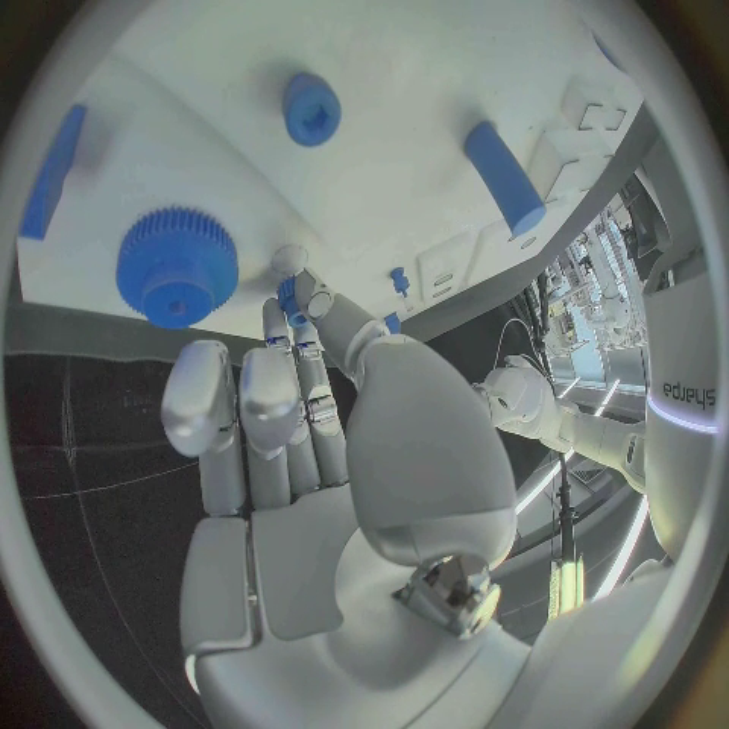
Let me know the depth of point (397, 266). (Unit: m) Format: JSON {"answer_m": 0.174}
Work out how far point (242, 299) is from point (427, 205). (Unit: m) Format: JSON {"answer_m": 0.131}
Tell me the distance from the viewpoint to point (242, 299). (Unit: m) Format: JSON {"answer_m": 0.131}
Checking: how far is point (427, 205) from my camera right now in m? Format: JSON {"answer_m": 0.099}
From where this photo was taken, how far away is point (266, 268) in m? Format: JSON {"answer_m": 0.114}
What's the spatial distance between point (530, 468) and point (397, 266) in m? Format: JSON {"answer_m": 1.755}
